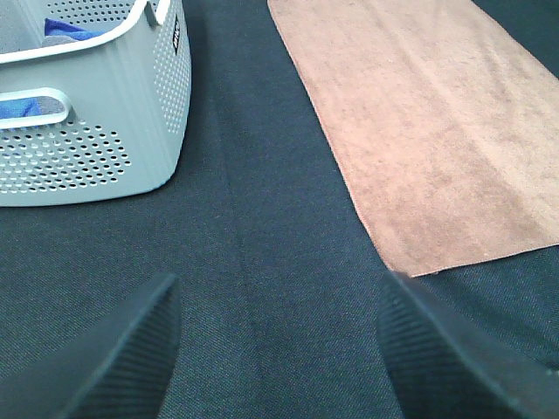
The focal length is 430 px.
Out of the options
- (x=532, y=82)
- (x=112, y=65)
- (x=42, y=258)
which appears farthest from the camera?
(x=532, y=82)

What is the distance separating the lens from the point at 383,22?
68.2 centimetres

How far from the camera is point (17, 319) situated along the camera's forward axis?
0.386 meters

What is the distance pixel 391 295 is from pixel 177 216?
1.200 ft

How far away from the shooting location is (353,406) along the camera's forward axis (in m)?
0.328

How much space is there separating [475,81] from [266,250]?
0.374 meters

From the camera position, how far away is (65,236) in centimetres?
44.1

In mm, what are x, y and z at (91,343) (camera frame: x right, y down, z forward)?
(-35, 29, 81)

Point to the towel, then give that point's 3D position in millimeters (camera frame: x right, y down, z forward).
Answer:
(437, 130), at (191, -72, 519)

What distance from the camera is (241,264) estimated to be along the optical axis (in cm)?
41.0

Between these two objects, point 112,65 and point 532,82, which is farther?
point 532,82

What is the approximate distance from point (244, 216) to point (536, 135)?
352 millimetres

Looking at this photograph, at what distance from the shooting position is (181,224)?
0.444 m

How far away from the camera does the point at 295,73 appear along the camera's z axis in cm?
60.4

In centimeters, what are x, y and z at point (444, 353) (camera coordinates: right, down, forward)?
(3.2, 3.1, 8.4)

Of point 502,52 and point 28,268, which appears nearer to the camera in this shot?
point 28,268

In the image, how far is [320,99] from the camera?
566 millimetres

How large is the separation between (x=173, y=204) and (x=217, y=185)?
5.1cm
